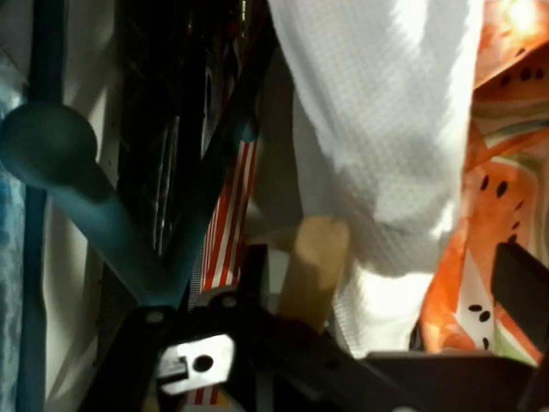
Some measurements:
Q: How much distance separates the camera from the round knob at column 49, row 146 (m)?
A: around 0.135 meters
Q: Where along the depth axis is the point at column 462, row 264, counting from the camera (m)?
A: around 0.213 meters
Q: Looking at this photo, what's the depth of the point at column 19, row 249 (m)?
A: around 0.167 meters
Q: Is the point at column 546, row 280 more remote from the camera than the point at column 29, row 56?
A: no
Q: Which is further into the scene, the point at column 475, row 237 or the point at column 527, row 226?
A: the point at column 475, row 237
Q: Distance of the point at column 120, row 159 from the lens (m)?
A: around 0.314 meters
